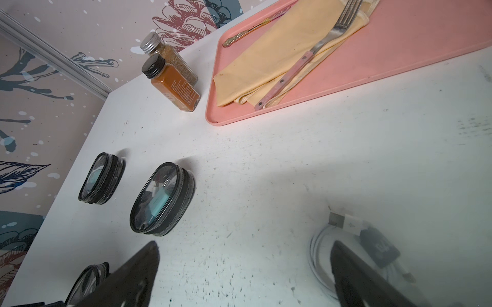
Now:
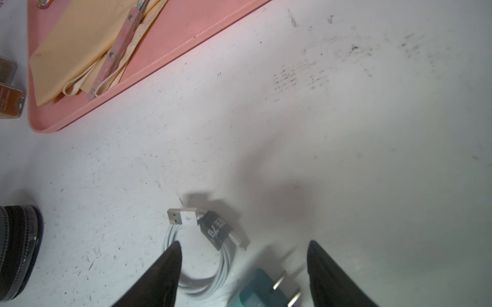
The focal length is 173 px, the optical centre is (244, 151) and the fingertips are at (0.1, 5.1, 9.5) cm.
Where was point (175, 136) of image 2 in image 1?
[330, 152]
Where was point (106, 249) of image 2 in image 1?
[246, 226]
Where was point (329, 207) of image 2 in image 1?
out of view
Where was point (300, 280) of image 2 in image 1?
out of view
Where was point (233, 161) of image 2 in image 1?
[397, 188]
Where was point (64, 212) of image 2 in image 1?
[214, 185]
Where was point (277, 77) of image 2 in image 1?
[463, 123]
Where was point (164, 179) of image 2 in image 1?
[314, 185]
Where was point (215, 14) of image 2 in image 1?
[386, 63]
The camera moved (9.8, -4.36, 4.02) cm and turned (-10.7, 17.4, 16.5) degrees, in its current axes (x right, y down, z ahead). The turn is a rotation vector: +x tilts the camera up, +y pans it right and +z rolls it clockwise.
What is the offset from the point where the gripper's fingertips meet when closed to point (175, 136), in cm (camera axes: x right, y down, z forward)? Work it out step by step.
In image 1: (330, 152)
Lens distortion: small
Without the rotation = (330, 152) rotated by (10.7, -17.4, -16.5) degrees = (266, 105)
Disparity in x = 266 - 175 = 91 px
Pixels from centre = 266 - 244 = 22 px
Depth = (focal length * move right - pixels from centre * move ahead) / disparity = (173 * 9.8 - 22 * 4.02) / 91 = (1695.4 - 88.44) / 91 = 1606.96 / 91 = 17.7 cm
Right of the camera = (x - centre x) * depth / focal length = (175 - 244) * 17.7 / 173 = -7.1 cm
Down from the camera = (y - centre y) * depth / focal length = (136 - 151) * 17.7 / 173 = -1.5 cm
From the fingertips = (right, down, depth) - fingertips = (-7.1, -1.5, 17.7) - (0.1, 5.1, 9.5) = (-7.2, -6.6, 8.2) cm
Would closing now pinch that exact spot? no
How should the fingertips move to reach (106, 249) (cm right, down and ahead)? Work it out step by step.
In image 1: (246, 226)
Lens distortion: small
Without the rotation = (246, 226) rotated by (10.7, -17.4, -16.5) degrees = (211, 196)
Disparity in x = 211 - 106 = 105 px
Pixels from centre = 211 - 244 = -33 px
Depth = (focal length * move right - pixels from centre * move ahead) / disparity = (173 * 9.8 - (-33) * 4.02) / 105 = (1695.4 - (-132.66)) / 105 = 1828.06 / 105 = 17.4 cm
Right of the camera ~ -13.9 cm
Down from the camera ~ 9.2 cm
From the fingertips = (right, down, depth) - fingertips = (-13.9, 9.2, 17.4) - (0.1, 5.1, 9.5) = (-14.0, 4.1, 7.9) cm
Would closing now pinch that exact spot? no
